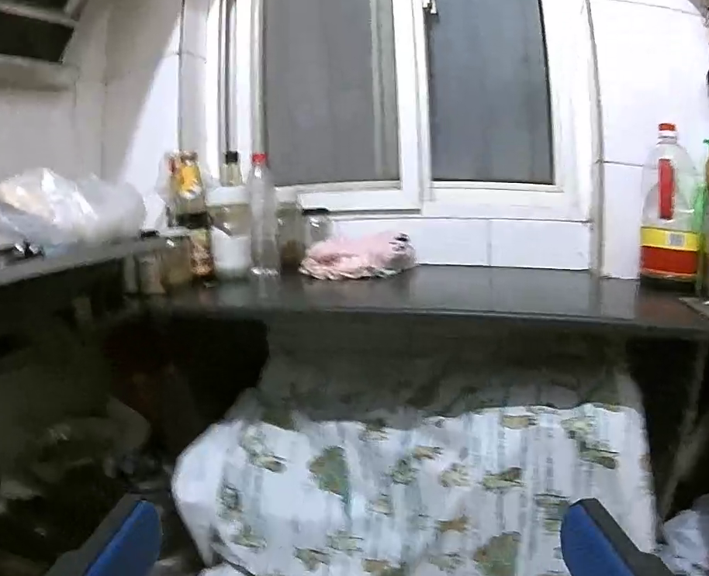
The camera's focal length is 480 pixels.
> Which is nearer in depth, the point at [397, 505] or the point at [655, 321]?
the point at [655, 321]
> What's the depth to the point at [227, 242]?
~33.1 inches
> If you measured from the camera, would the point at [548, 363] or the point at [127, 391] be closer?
the point at [548, 363]
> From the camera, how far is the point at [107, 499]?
~27.6 inches
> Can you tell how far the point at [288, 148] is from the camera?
~42.4 inches
